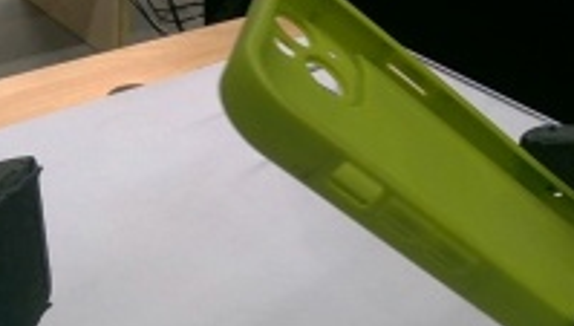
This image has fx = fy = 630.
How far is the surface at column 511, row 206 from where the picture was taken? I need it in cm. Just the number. 19.9
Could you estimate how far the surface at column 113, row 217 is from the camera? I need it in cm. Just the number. 36.9
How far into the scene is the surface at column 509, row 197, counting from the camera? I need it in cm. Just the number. 20.2
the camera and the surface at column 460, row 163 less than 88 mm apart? No
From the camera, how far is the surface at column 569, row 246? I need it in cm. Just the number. 20.7
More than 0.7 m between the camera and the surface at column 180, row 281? No
